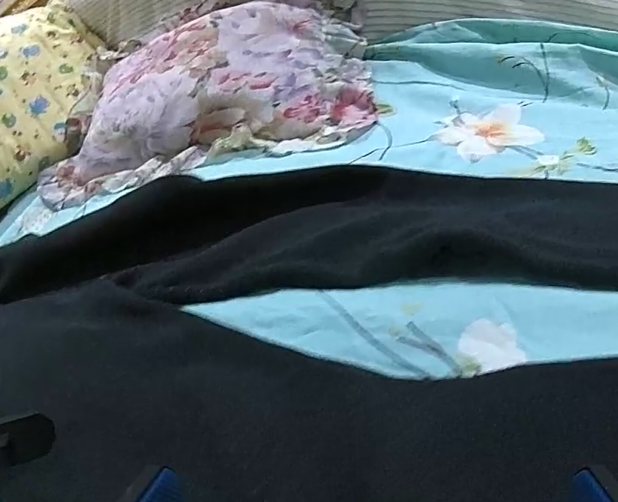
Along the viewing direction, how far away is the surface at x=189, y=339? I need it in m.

roughly 0.244 m

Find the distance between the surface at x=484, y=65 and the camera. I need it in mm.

roughly 474 mm

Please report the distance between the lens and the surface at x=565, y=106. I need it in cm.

roughly 41.4 cm

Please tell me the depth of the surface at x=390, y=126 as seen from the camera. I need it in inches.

roughly 18.4 in

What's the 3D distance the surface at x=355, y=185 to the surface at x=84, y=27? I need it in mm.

roughly 666 mm

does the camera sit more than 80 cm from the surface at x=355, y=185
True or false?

false

